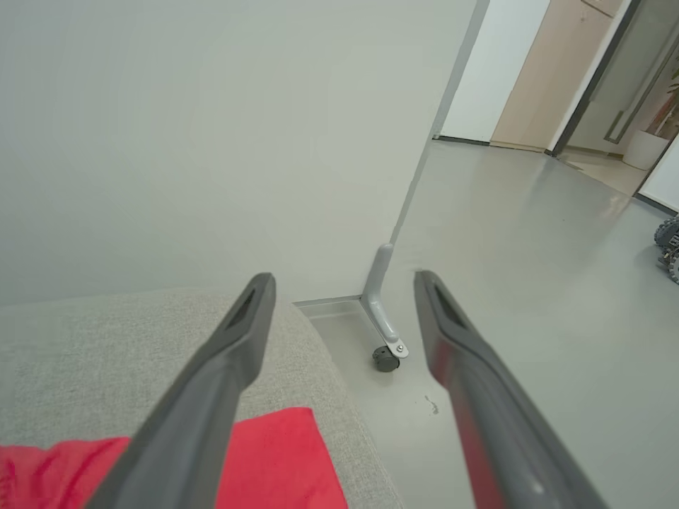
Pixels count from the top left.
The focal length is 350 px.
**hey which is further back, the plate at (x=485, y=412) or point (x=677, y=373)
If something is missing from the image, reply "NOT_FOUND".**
NOT_FOUND

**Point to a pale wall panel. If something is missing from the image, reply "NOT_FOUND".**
(x=162, y=141)

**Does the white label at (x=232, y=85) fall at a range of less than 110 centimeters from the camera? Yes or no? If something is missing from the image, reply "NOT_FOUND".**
NOT_FOUND

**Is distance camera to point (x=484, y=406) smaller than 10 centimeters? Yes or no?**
yes

